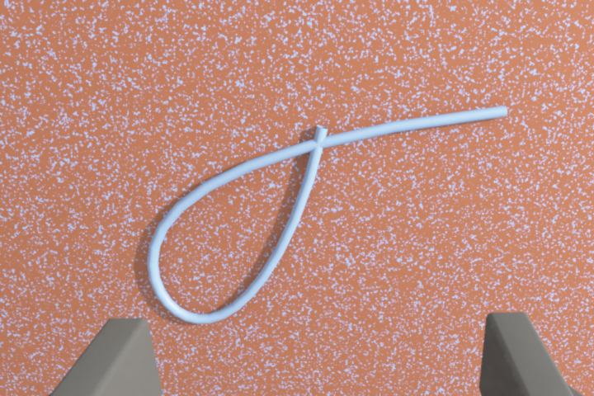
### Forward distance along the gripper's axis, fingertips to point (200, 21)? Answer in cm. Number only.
12.3

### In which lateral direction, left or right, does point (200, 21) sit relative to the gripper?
left

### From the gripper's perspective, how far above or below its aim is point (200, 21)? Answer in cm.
up 8.1

